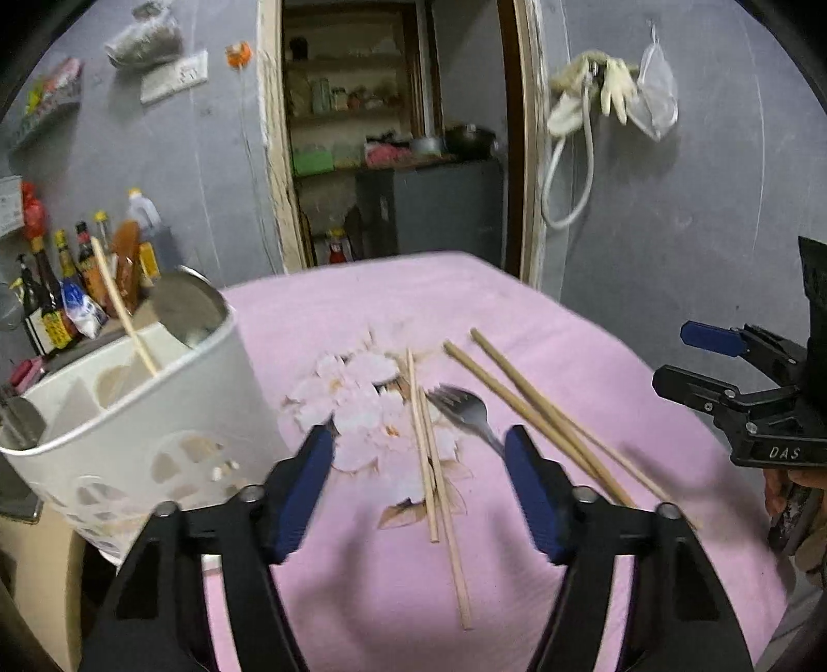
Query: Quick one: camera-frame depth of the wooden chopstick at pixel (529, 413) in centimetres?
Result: 22.2 centimetres.
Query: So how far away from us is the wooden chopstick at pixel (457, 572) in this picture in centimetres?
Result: 13.5 centimetres.
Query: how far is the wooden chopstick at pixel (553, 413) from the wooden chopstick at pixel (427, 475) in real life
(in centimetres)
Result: 10.3 centimetres.
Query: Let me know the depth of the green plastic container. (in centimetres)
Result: 151.8 centimetres.
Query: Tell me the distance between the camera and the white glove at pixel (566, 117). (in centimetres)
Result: 59.1 centimetres.
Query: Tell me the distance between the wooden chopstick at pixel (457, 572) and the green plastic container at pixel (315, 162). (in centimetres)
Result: 191.4 centimetres.
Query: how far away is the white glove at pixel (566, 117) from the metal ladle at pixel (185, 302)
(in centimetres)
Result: 90.0 centimetres.
